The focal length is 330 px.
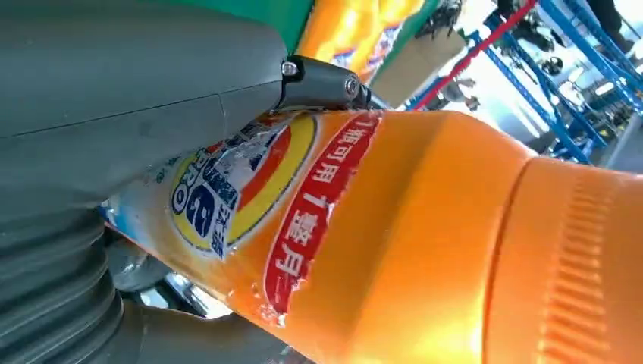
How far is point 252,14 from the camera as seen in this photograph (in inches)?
12.44

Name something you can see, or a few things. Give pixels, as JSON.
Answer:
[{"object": "label", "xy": [227, 189]}]

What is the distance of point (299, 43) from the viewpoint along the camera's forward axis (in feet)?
1.29
